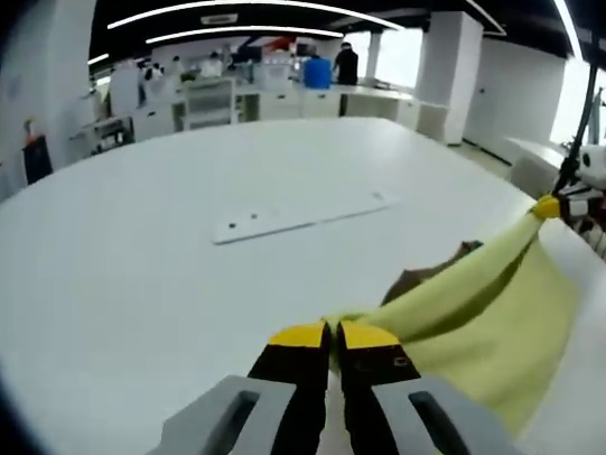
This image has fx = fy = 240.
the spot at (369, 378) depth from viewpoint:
6.2 cm.
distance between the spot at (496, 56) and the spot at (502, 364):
515.2 cm.
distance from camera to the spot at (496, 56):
237.4 cm.
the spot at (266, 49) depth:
475.1 cm.
